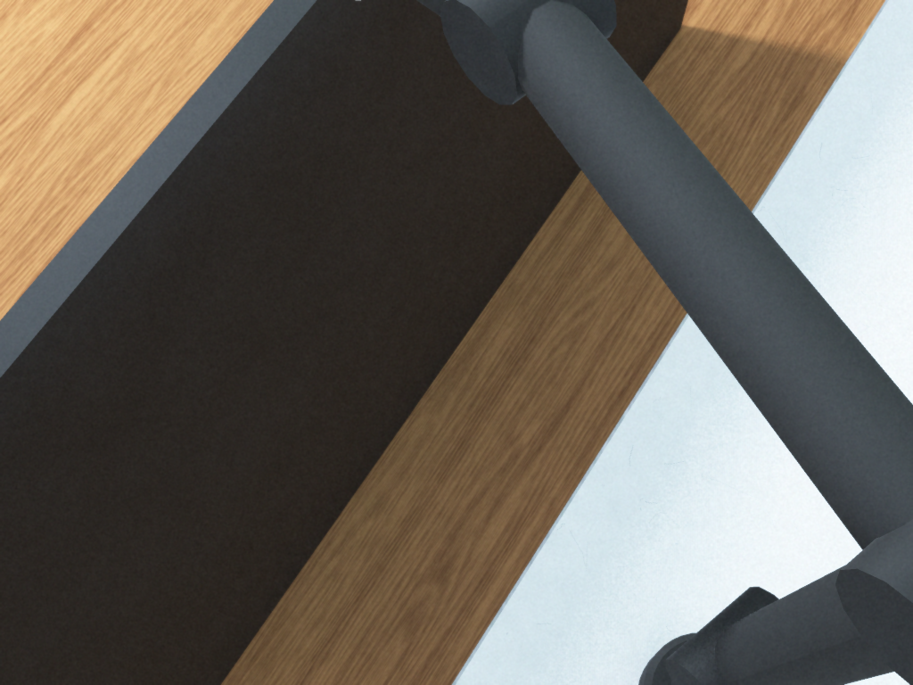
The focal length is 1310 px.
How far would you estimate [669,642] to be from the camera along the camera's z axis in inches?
29.43

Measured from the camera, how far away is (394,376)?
4.448 ft

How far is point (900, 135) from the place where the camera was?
35.97 inches

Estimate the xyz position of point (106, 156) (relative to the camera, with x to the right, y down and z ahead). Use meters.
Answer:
(-0.441, -0.234, 1.648)

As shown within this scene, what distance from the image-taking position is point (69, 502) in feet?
2.603

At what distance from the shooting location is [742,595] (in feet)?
2.126

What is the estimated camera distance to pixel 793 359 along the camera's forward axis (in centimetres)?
42.8

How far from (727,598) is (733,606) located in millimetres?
152

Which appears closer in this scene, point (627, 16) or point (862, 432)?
point (862, 432)

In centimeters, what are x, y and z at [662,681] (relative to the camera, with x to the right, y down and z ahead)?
(11.6, 19.1, 73.6)

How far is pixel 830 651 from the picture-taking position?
1.537ft

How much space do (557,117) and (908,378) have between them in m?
0.421

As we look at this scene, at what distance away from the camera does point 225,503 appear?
1.072 metres

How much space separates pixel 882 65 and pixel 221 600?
742 mm

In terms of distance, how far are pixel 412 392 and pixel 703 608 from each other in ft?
2.354

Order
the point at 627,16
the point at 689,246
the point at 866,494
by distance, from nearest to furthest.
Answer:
the point at 866,494, the point at 689,246, the point at 627,16

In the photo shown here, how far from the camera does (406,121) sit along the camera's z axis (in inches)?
38.04

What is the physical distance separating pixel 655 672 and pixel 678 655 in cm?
11.5

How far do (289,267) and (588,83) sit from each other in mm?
433

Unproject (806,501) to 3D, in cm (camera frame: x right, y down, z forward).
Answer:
(21.7, 9.9, 81.2)

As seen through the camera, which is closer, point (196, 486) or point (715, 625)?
point (715, 625)

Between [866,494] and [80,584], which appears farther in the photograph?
[80,584]

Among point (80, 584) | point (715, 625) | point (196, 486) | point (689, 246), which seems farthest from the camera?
point (196, 486)
